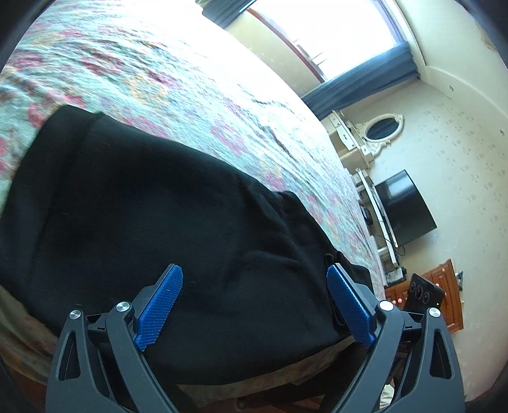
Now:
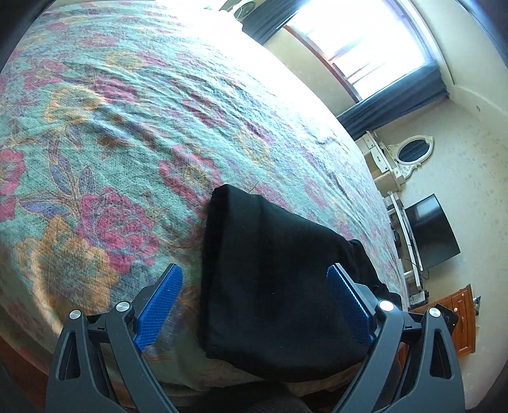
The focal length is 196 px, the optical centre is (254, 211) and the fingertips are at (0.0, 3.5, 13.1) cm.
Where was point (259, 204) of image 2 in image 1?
[95, 118]
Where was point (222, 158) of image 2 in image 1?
[94, 96]
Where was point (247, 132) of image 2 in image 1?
[143, 78]
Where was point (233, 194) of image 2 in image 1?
[64, 110]
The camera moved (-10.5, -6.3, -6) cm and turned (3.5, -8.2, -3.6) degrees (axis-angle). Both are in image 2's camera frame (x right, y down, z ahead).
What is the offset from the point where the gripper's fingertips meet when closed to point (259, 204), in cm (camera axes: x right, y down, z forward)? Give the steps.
Match in image 1: (95, 118)
Lens distortion: too large to triangulate
Depth by eye ≈ 16.9 cm
Right of the camera = (x - centre x) * depth / focal length = (259 - 254) * 16.9 / 196 = 0.4 cm
Down from the camera = (y - centre y) * depth / focal length = (204 - 211) * 16.9 / 196 = -0.6 cm
Offset = (right, down, depth) - fingertips = (0.4, -0.6, 16.9) - (0.0, 3.5, 13.1) = (0.4, -4.1, 3.8) cm
Would the fingertips close on that exact spot? no
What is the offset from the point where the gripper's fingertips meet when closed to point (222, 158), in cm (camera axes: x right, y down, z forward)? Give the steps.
Match in image 1: (94, 96)
Lens distortion: too large to triangulate
Depth by eye ≈ 21.5 cm
Right of the camera ≈ -3.6 cm
Down from the camera ≈ -6.1 cm
Offset = (right, down, depth) - fingertips = (-3.6, -6.1, 21.5) - (0.0, 3.5, 13.1) = (-3.6, -9.6, 8.4) cm
Would the fingertips close on that exact spot? no
